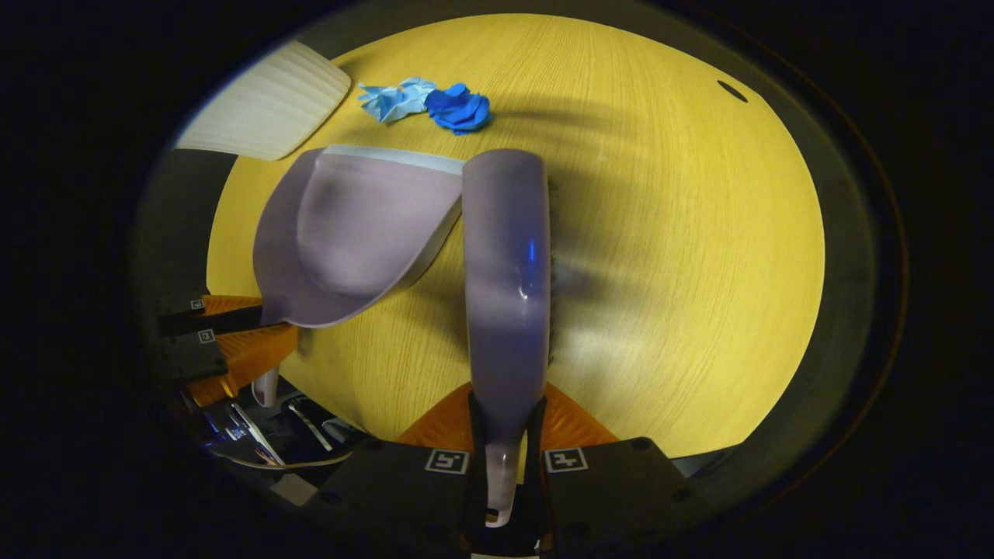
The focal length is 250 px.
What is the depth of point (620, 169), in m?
0.140
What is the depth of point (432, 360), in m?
0.182
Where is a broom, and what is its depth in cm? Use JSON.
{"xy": [505, 272], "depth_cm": 9.7}
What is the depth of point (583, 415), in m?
0.096
